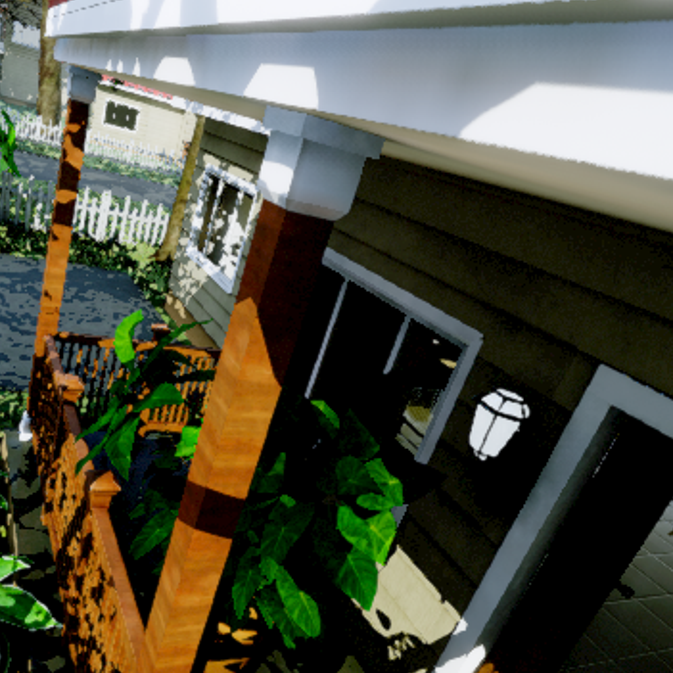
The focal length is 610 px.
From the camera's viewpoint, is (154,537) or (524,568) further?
(524,568)

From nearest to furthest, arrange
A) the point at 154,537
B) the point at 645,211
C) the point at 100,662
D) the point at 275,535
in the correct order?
the point at 645,211
the point at 275,535
the point at 100,662
the point at 154,537

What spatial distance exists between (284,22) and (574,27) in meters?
0.57

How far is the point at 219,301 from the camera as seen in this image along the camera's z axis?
27.4ft

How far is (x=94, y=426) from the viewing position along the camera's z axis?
287cm

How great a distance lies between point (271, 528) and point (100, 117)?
3606 centimetres

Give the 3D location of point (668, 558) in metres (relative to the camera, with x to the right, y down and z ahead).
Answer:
(3.25, 2.27, 6.57)

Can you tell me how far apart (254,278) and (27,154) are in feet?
89.0

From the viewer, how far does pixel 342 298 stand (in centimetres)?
447

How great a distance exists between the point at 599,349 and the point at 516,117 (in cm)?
230

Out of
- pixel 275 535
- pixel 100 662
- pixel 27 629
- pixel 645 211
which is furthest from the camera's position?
pixel 27 629

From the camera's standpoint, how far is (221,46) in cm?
147

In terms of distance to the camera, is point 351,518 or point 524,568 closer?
point 351,518

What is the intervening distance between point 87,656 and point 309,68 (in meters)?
2.80

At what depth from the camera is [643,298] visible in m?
2.71

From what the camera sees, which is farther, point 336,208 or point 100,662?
point 100,662

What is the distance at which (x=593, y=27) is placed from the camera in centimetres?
67

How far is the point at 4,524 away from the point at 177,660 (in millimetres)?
3141

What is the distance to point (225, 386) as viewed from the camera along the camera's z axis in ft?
5.09

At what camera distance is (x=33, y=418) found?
460 cm

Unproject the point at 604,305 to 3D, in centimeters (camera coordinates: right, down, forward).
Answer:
(110, -11, 285)

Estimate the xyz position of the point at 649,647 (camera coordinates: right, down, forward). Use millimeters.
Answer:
(2356, 2420, 4949)

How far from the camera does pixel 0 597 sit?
9.64 feet
